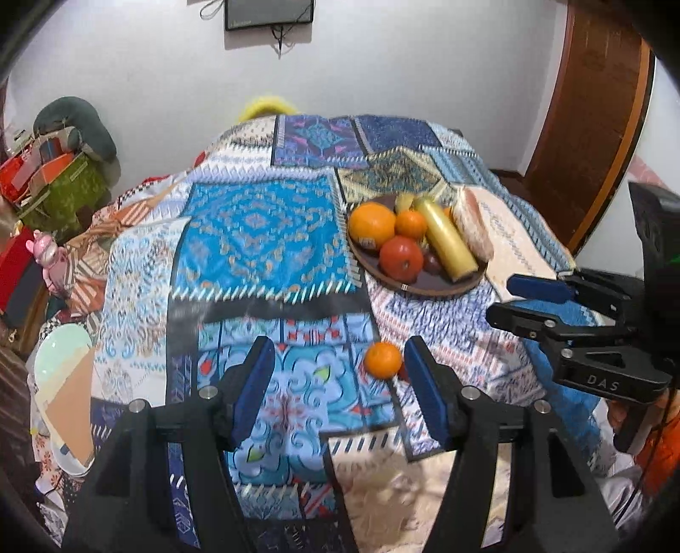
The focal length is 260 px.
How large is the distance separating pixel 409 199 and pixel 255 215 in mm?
217

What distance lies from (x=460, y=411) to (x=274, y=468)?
173 mm

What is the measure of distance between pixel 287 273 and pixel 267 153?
0.31m

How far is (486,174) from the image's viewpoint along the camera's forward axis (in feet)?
1.77

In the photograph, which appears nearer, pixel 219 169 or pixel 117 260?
pixel 117 260

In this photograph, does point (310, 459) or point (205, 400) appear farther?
point (310, 459)

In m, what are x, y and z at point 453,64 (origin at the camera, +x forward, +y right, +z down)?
(1.060, 0.656, -1.235)

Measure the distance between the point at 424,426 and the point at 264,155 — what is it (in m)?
0.51

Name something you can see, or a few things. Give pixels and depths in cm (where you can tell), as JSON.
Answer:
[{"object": "wooden door", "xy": [595, 127]}, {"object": "yellow cylinder fruit", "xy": [450, 240], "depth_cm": 28.2}, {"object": "red tomato", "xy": [401, 259], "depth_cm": 26.3}, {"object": "brown plate", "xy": [442, 290], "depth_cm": 28.3}, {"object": "pink cut fruit", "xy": [471, 227], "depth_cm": 27.1}, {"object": "loose small orange", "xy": [382, 359], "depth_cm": 21.2}]

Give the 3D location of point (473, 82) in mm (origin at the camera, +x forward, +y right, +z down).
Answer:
(1164, 831, -1212)

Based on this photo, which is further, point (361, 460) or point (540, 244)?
point (540, 244)

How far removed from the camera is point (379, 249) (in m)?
0.30

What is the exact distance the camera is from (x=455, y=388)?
7.8 centimetres

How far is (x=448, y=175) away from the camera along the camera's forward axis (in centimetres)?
50.9

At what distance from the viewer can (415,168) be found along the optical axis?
1.618 feet

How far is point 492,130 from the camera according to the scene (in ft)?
4.86

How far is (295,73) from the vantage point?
3.237 ft

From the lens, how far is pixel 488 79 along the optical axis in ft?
3.77
